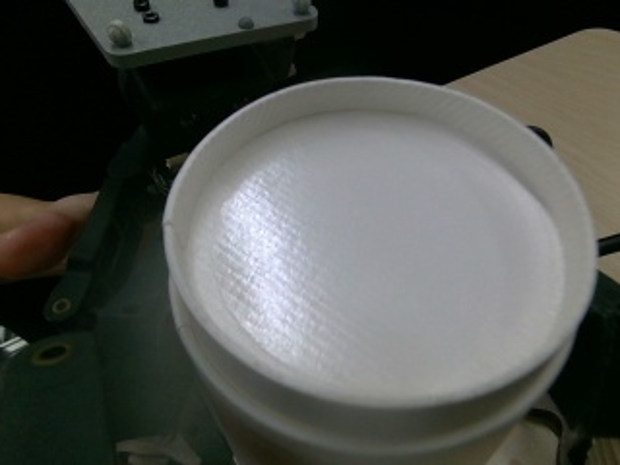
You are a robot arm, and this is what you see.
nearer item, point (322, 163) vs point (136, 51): Point (322, 163)
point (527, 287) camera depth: 2.7 inches
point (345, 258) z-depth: 2.8 inches
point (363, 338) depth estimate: 2.5 inches
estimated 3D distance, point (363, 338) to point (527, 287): 1.1 inches
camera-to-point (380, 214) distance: 3.0 inches
